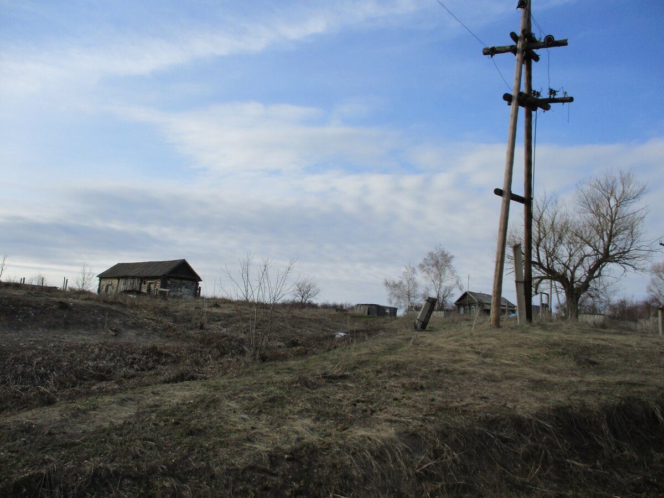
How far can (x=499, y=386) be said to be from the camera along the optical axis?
719cm

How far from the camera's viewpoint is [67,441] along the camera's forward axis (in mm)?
4438

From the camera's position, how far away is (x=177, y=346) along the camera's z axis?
35.8 ft

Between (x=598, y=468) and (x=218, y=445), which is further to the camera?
(x=598, y=468)

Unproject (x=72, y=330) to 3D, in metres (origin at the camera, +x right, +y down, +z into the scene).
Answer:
(-5.85, 1.84, 11.12)

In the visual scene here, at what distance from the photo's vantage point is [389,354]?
368 inches

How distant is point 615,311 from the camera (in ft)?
135

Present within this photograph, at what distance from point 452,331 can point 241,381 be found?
26.8ft

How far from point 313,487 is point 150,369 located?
5264mm

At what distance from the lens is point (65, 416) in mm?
5020

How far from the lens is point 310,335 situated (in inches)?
626

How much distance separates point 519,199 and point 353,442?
31.4 feet

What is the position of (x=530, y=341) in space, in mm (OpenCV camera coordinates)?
(4036, 1886, 10047)

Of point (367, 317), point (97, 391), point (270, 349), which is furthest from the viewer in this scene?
point (367, 317)

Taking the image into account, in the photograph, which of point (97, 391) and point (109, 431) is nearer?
point (109, 431)

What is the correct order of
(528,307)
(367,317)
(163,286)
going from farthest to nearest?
(163,286) → (367,317) → (528,307)

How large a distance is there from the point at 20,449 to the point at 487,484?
4361 millimetres

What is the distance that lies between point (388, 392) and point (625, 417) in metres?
3.21

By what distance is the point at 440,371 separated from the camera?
7766mm

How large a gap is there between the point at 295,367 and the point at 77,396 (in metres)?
3.27

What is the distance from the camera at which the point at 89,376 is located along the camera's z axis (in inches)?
305

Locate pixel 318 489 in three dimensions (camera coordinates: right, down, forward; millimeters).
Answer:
(-122, 2164, 4434)

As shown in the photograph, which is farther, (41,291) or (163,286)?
(163,286)
